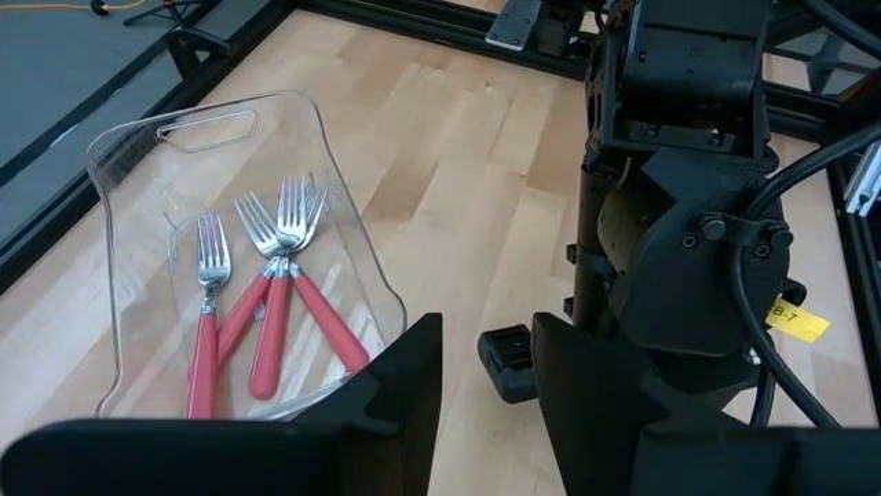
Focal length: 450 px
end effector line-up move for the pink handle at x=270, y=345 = 0.147 meters left, 0.132 meters down
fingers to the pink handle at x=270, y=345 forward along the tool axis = 0.206 meters
